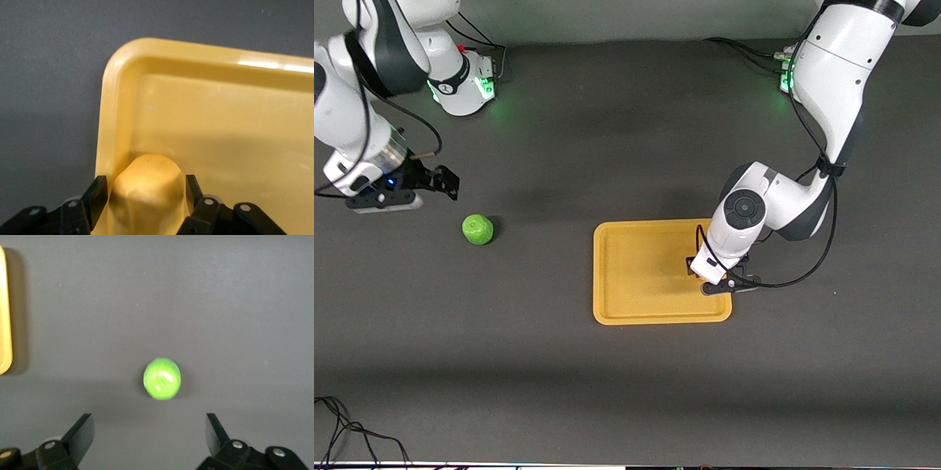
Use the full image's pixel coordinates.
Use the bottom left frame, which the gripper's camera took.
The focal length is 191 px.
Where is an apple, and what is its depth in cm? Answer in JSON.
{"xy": [163, 378], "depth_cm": 33.4}
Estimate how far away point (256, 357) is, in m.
0.390
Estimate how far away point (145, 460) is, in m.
0.425
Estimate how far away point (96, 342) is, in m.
0.395
